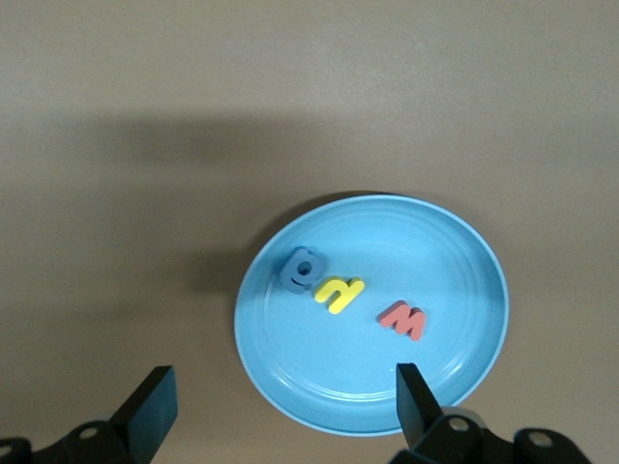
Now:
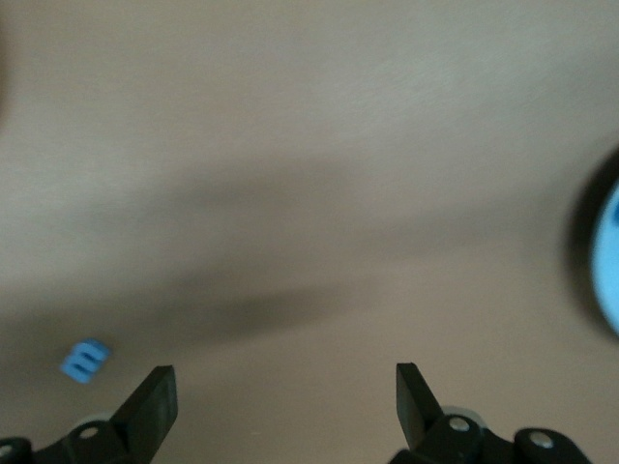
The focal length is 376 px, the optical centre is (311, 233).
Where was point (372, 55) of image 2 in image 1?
[44, 45]
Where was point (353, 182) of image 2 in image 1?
[19, 176]
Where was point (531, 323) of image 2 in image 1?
[201, 358]
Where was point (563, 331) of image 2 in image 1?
[232, 372]
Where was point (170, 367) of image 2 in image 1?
on the gripper
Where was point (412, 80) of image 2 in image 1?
[88, 85]
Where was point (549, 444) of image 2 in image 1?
on the gripper
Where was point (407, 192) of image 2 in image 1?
[78, 201]
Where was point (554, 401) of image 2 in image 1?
[221, 435]
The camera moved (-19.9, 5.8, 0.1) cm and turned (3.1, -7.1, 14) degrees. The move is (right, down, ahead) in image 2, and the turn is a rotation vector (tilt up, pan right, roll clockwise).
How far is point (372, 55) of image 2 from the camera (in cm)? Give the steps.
Same point in image 1: (44, 45)
Lens distortion: small
Without the rotation = (44, 45) rotated by (-3.1, 7.1, -14) degrees = (82, 140)
Disparity in x = 82 − 372 = -290 px
Pixels from centre = 82 − 311 = -229 px
Depth = (focal length × move right − pixels from centre × move ahead) ÷ disparity = (376 × (-19.9) − (-229) × 0.1) ÷ (-290) = (-7482.4 − (-22.9)) ÷ (-290) = -7459.5 ÷ (-290) = 25.7 cm
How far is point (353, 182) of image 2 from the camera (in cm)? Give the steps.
Same point in image 1: (19, 176)
Lens distortion: small
Without the rotation = (19, 176) rotated by (-3.1, 7.1, -14) degrees = (85, 261)
Disparity in x = 85 − 353 = -268 px
Pixels from centre = 85 − 311 = -226 px
Depth = (focal length × move right − pixels from centre × move ahead) ÷ disparity = (376 × (-19.9) − (-226) × 0.1) ÷ (-268) = (-7482.4 − (-22.6)) ÷ (-268) = -7459.8 ÷ (-268) = 27.8 cm
